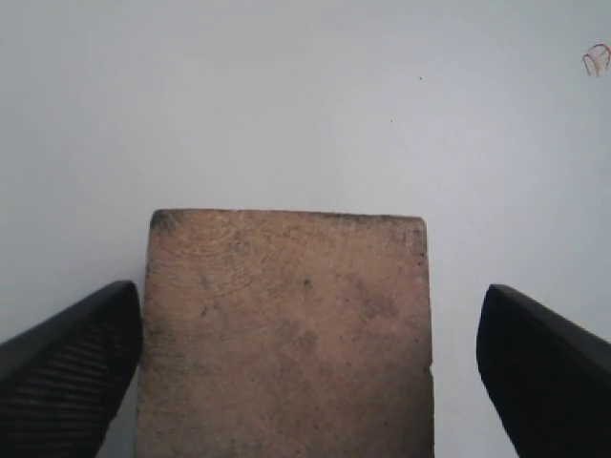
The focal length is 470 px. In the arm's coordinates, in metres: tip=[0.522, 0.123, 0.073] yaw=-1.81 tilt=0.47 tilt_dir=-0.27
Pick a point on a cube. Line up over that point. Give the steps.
Cube: at (285, 334)
Spot straight below the gripper: (309, 338)
Error right in the picture ≈ -0.007 m
Error up in the picture ≈ 0.001 m
Picture right, in the arm's axes = (cos(yaw), sin(yaw)) = (cos(-1.81), sin(-1.81)) = (-0.237, -0.972)
Picture up, in the arm's axes = (-sin(yaw), cos(yaw)) = (0.972, -0.237)
Move = error right × picture right + error up × picture up = -0.007 × (-0.237, -0.972) + 0.001 × (0.972, -0.237) = (0.003, 0.007) m
Goal = tip + move = (0.522, 0.123) + (0.003, 0.007) = (0.525, 0.130) m
Length of the move = √(0.003² + 0.007²) = 0.008 m
Lined up already (within 0.02 m)? 0.008 < 0.02, so yes
